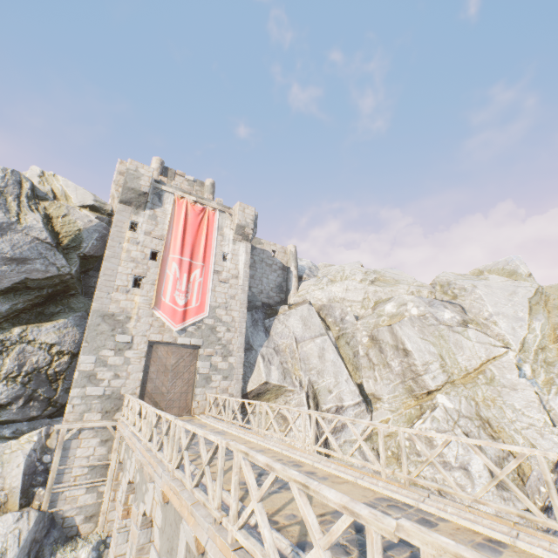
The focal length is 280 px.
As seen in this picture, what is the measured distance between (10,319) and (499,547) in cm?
1903

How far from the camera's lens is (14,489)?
37.6ft

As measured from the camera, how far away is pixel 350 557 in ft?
12.4

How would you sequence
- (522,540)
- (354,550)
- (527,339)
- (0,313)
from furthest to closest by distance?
(527,339) → (0,313) → (522,540) → (354,550)

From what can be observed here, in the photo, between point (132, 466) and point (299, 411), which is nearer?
point (299, 411)

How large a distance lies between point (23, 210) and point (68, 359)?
830 cm

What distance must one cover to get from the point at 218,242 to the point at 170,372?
901 centimetres

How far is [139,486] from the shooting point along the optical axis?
9125 millimetres

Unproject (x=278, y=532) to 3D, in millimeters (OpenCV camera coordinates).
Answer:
(-7, 3812, 4199)

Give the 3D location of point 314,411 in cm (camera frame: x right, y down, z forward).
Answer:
(113, 425, 892)

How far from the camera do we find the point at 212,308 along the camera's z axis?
18281mm

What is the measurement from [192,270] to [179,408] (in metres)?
8.19

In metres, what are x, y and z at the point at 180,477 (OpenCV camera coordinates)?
(-2.07, 4.15, 5.83)

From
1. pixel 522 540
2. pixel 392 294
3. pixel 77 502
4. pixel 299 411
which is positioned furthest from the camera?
pixel 392 294

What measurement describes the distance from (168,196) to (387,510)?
19017mm

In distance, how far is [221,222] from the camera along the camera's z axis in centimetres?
2041

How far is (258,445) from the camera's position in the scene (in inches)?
384

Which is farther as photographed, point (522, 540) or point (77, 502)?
point (77, 502)

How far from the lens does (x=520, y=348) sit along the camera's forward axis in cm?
1739

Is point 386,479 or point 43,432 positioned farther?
point 43,432

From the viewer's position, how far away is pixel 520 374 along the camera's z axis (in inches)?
645

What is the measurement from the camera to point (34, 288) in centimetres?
1457

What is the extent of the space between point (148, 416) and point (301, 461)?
206 inches
